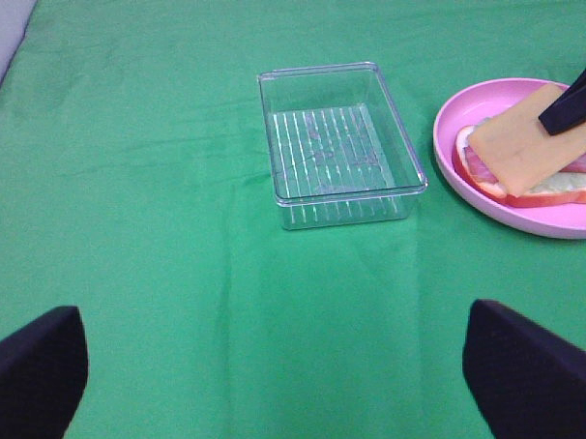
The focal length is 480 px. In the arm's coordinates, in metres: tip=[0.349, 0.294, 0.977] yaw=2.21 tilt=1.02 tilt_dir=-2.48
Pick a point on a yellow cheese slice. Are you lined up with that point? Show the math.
Yellow cheese slice: at (512, 142)
Spot straight below the gripper: below the image
Error right in the image ≈ 0.215 m
Error up in the image ≈ 0.270 m
Image right, in the arm's axes = (cos(yaw), sin(yaw)) = (cos(2.21), sin(2.21)) = (-0.597, 0.803)
Image up, in the arm's axes = (-sin(yaw), cos(yaw)) = (-0.803, -0.597)
Move = error right × image right + error up × image up = 0.215 × (-0.597, 0.803) + 0.270 × (-0.803, -0.597) = (-0.345, 0.011) m
New position = tip + move = (0.349, 0.294) + (-0.345, 0.011) = (0.004, 0.305) m
Length of the move = √((-0.345)² + 0.011²) = 0.345 m
Lined up (within 0.02 m)? 0.345 ≥ 0.02, so no
